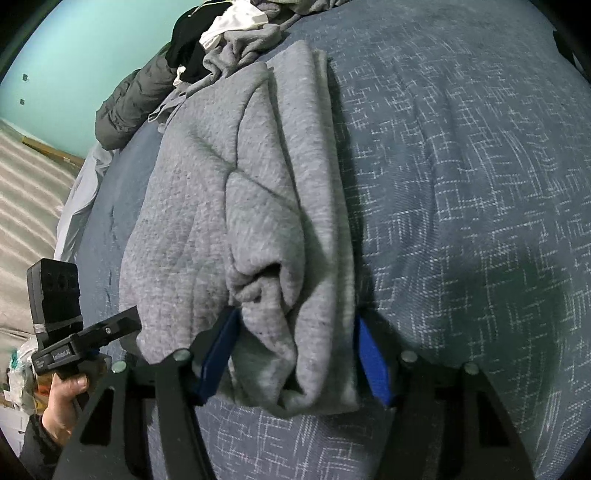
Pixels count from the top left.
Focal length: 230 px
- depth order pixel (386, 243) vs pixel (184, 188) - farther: Pixel (184, 188)
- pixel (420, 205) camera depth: 107 mm
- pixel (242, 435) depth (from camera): 117 mm
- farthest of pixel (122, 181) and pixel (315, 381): Pixel (122, 181)
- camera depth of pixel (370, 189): 125 mm
